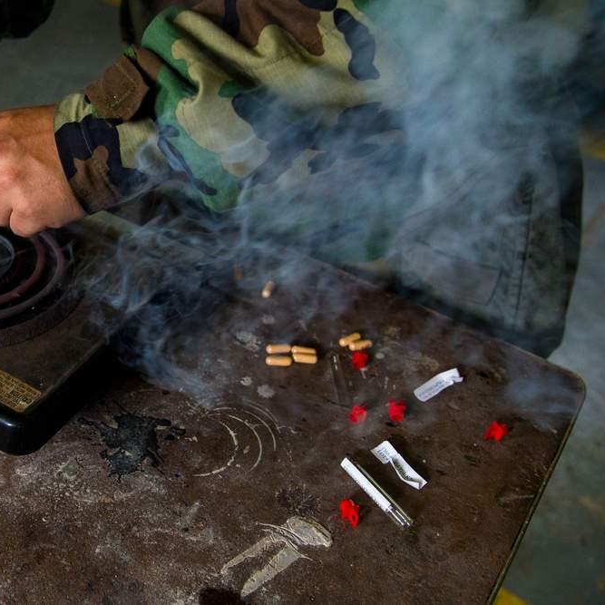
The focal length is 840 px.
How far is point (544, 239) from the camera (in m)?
0.863
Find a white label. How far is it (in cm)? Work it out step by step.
Pixel: (398, 464)
Edge pixels: (378, 445), (422, 487)
Span in the image = √((422 - 378)² + (487 - 445)²) = 61 px
Actual span ≈ 4.6 cm
Distance from the camera = focal length × actual span / span in the image = 840 × 4.6 / 61 = 63.3 cm
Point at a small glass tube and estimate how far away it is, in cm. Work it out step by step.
Pixel: (376, 493)
Edge pixels: (344, 458), (408, 526)
Span in the image = √((408 - 344)² + (526 - 458)²) = 93 px
Actual span ≈ 6.9 cm
Distance from the camera = focal length × actual span / span in the image = 840 × 6.9 / 93 = 62.3 cm
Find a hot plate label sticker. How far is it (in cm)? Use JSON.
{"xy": [5, 388], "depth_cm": 61.9}
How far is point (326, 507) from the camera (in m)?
0.617
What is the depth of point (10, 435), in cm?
59.6
